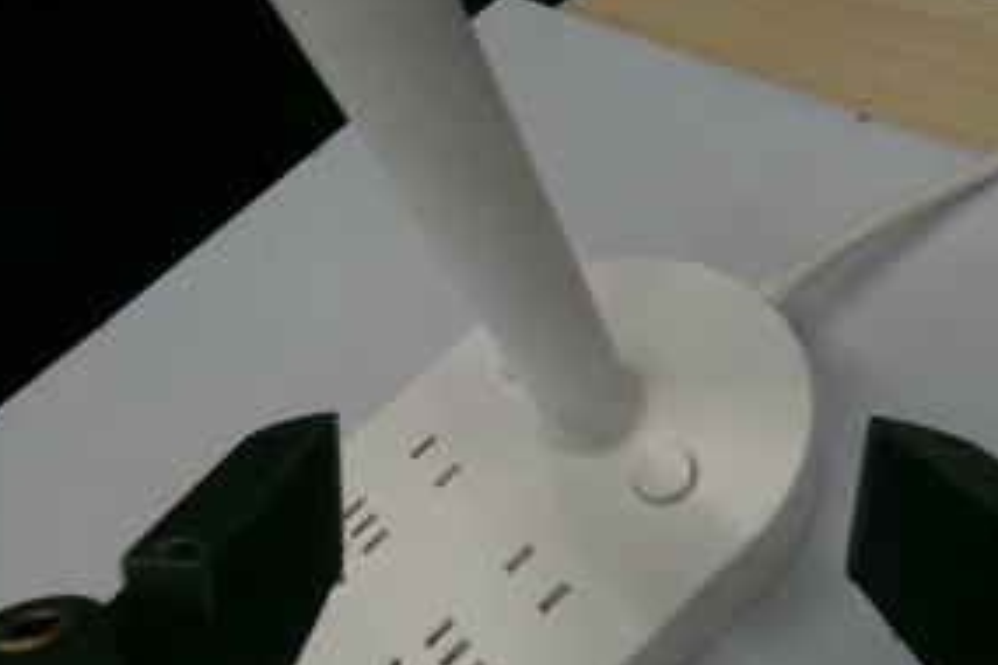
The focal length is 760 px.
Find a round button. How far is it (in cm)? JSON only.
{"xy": [667, 470], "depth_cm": 16.7}
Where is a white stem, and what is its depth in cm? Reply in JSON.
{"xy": [481, 176], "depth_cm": 11.6}
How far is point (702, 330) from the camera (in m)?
0.186
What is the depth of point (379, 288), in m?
0.286
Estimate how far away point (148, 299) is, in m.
0.341
